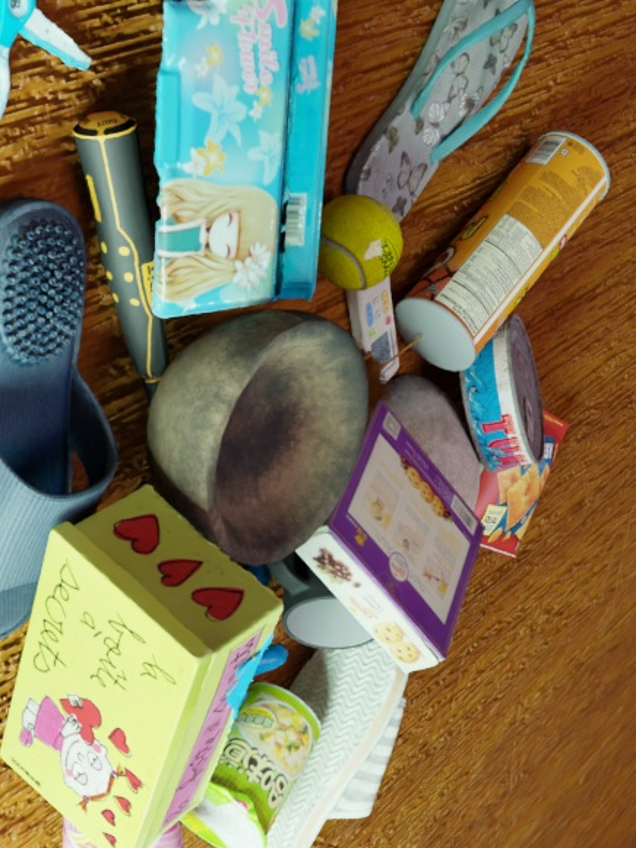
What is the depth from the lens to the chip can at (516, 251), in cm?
109.6
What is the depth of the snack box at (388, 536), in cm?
98.5
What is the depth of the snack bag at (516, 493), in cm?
128.5
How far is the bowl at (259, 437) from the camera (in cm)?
84.7
